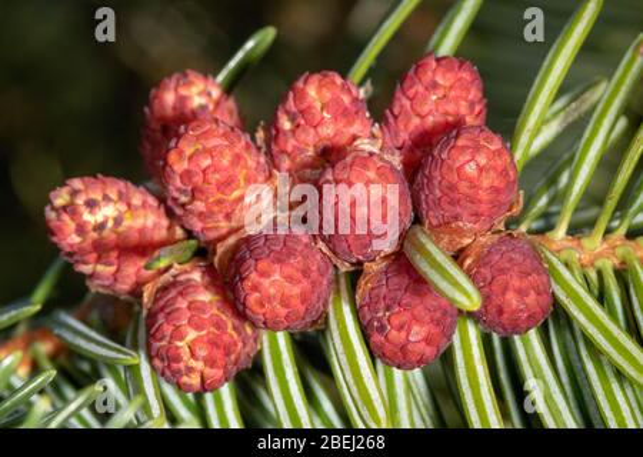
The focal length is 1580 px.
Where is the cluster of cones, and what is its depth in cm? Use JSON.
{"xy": [299, 260], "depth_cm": 9.7}
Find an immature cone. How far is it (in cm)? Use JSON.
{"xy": [109, 232], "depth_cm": 10.5}
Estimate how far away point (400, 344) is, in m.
0.097
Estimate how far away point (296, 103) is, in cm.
10.2
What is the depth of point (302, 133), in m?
0.102
